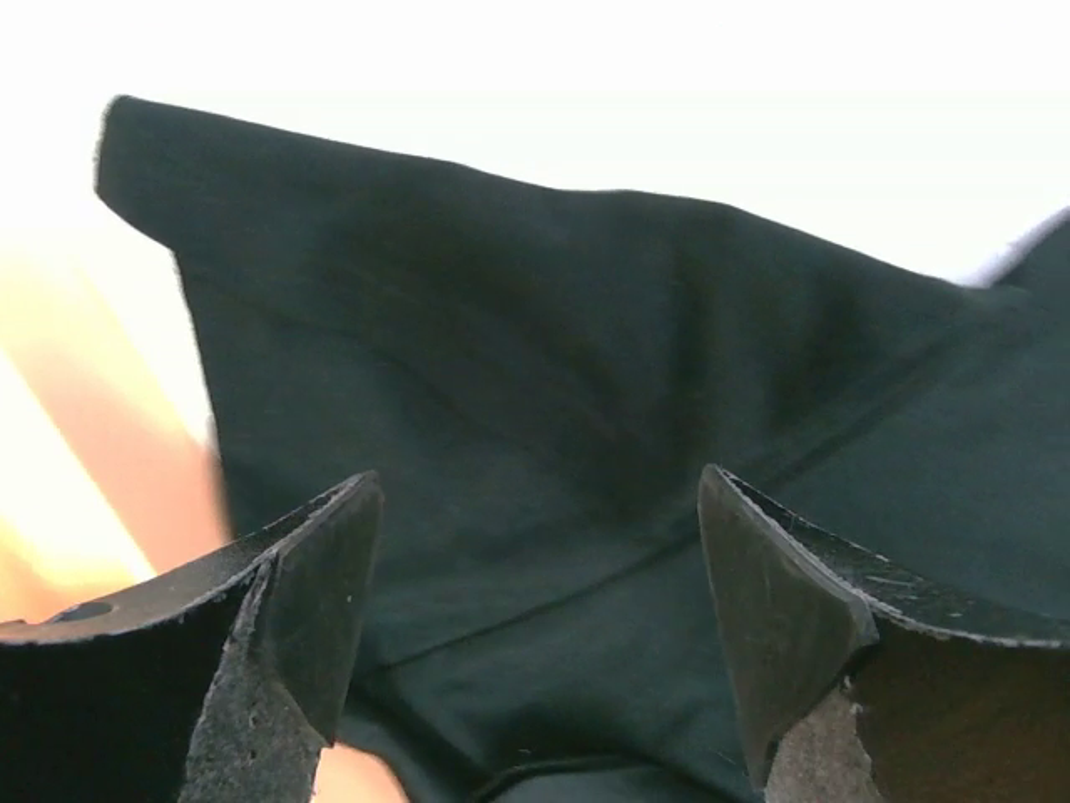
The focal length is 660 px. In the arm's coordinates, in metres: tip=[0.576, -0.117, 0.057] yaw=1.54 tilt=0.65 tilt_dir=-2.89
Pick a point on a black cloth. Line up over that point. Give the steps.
Black cloth: pixel (537, 355)
Where the gripper would land: (561, 444)
Gap right in the picture ≈ -0.006 m
Gap up in the picture ≈ 0.025 m
Picture right, in the arm's axes = (cos(yaw), sin(yaw)) = (cos(1.54), sin(1.54)) = (0.031, 1.000)
Picture up, in the arm's axes = (-sin(yaw), cos(yaw)) = (-1.000, 0.031)
Move = gap right * picture right + gap up * picture up = -0.006 * (0.031, 1.000) + 0.025 * (-1.000, 0.031) = (-0.025, -0.005) m
Target = tip + move = (0.576, -0.117) + (-0.025, -0.005) = (0.551, -0.122) m
Distance to move = sqrt((-0.025)^2 + (-0.005)^2) = 0.025 m
Lined up before moving (within 0.02 m)? 0.025 >= 0.02, so no
